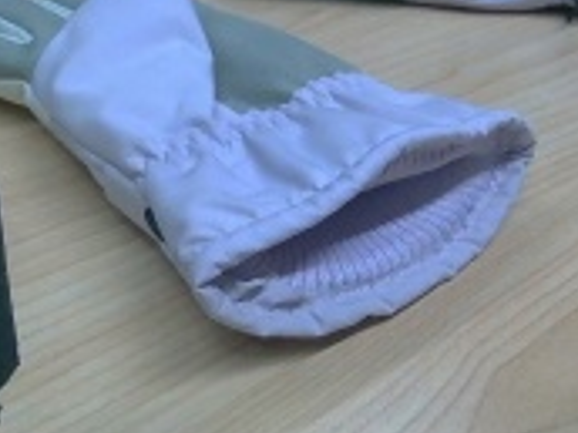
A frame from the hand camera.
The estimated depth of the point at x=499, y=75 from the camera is 12.3 inches.
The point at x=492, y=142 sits 8.1 inches from the camera.
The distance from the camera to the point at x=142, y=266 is 8.1 inches.
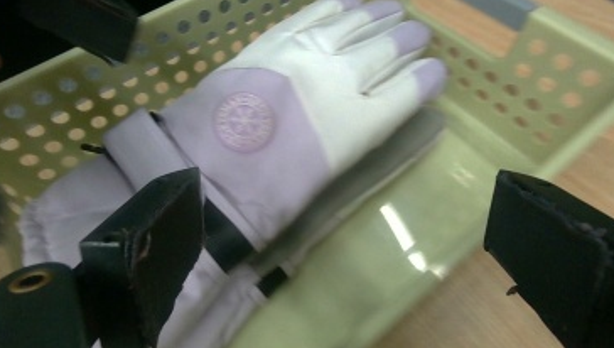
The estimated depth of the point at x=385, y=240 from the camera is 8.3 inches.
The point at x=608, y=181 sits 8.9 inches from the camera.
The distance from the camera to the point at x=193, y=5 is 8.7 inches.
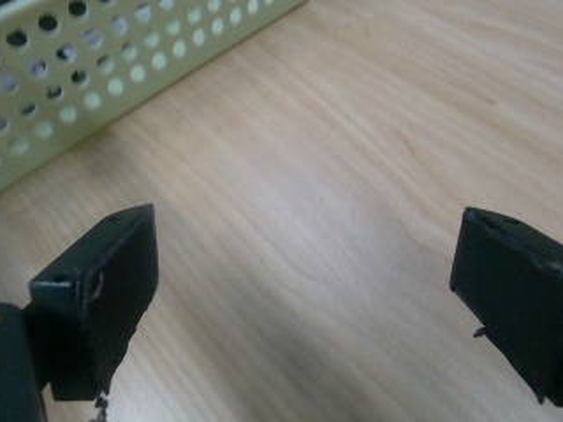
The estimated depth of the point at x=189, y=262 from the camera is 7.1 inches.
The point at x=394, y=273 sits 6.9 inches from the camera.
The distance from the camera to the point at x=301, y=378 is 6.0 inches.
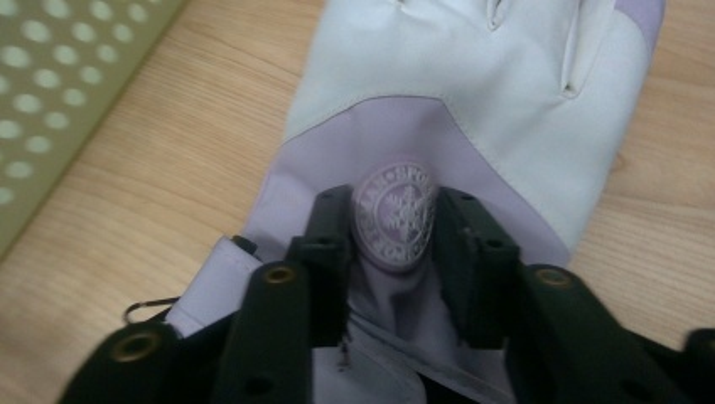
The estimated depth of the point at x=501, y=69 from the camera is 4.6 inches.
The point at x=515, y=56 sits 4.6 inches from the camera.
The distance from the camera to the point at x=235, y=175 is 7.5 inches.
